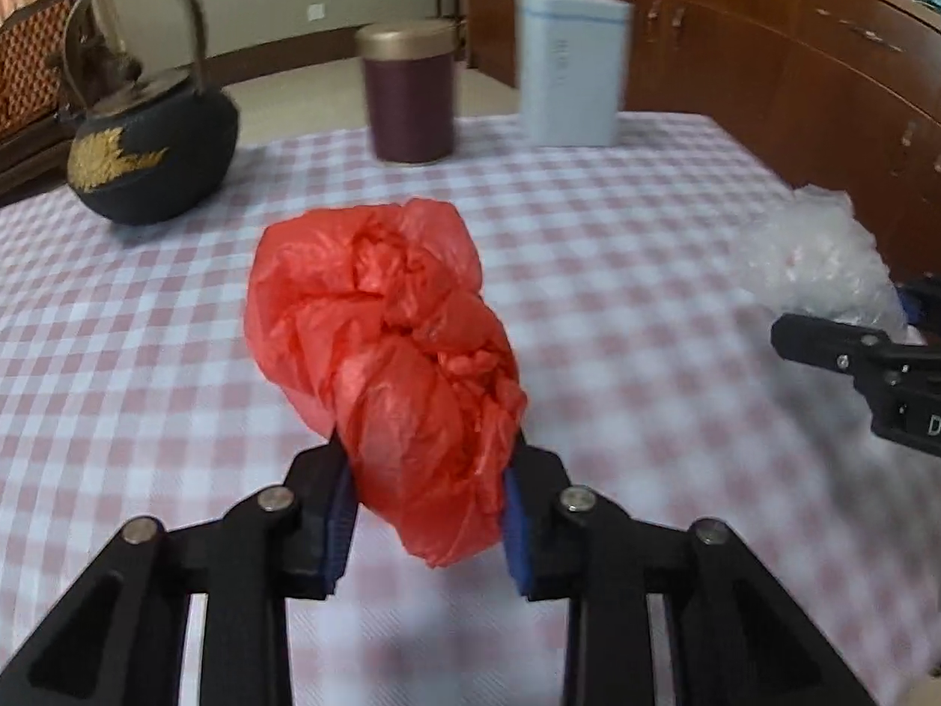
Prompt: Work out whether the table near 64,311 or the red bag near 385,341 is the more distant one.
A) the red bag
B) the table
Response: B

Prompt: If you measured straight from the red bag near 385,341 to the table near 64,311 with a ruler, what would you get?
A) 27.1 centimetres
B) 67.0 centimetres
C) 42.6 centimetres
Response: A

Prompt: 3 centimetres of clearance, enough for the red bag near 385,341?
A) No
B) Yes
Response: A

